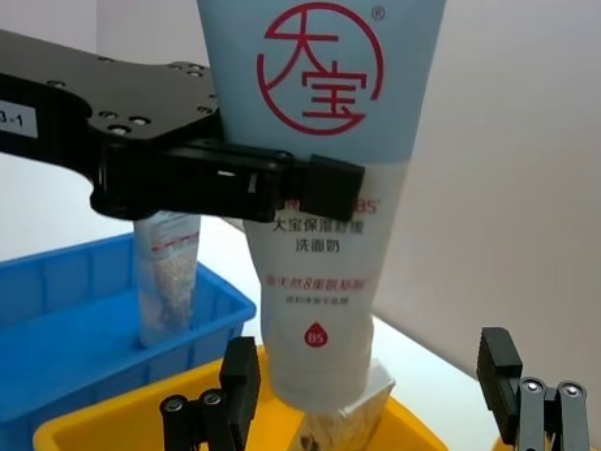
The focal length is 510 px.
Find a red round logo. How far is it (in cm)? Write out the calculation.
Location: (334, 80)
Opposite edges: (257, 69), (383, 69)
Apparent size = 383 - 257 = 126 px
Physical size ≈ 3.3 cm
Distance from the camera = focal length · physical size / apparent size = 510 · 3.3 / 126 = 13.4 cm
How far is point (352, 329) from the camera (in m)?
0.19
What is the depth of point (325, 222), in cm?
15.7
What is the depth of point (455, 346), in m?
0.62
